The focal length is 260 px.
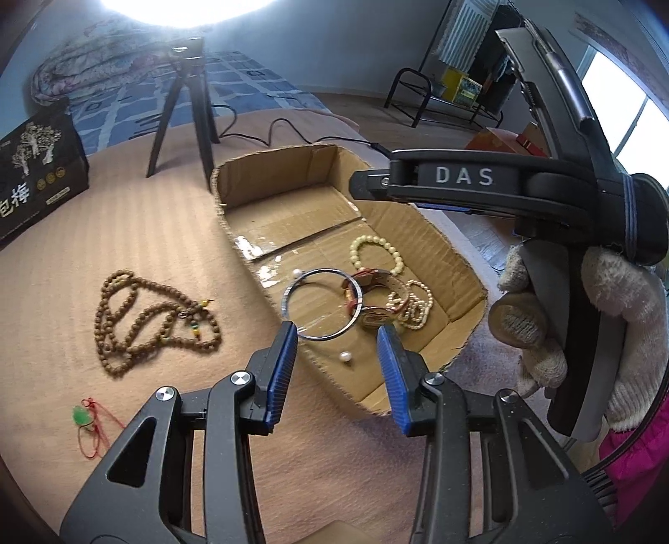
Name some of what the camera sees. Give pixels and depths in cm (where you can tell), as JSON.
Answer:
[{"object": "metal bangle", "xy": [322, 304]}, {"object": "black printed bag", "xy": [29, 176]}, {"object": "pearl string", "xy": [412, 306]}, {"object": "open cardboard box", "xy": [456, 260], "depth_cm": 24.0}, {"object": "black tripod", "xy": [199, 109], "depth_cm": 23.4}, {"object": "red-strap watch", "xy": [370, 284], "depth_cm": 25.7}]

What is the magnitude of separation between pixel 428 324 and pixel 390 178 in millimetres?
196

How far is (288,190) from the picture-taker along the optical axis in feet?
1.021

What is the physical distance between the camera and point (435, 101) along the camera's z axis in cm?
187.5

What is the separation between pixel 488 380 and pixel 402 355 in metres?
0.220

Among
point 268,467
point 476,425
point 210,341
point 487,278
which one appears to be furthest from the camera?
point 487,278

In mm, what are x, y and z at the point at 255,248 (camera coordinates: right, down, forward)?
(-80, -16, 248)

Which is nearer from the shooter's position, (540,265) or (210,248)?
(540,265)

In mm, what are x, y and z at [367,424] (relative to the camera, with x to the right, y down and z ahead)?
(27, 133, 183)

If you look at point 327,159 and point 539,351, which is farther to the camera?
point 327,159

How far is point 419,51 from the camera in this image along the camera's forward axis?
150.9cm

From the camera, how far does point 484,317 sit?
28.3 cm

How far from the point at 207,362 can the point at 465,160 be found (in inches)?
8.47

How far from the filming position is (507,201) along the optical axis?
0.068 metres

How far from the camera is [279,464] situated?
0.148 metres

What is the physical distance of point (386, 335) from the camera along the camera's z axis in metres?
0.108

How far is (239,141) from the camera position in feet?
1.219

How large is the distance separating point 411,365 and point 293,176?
27.1 cm
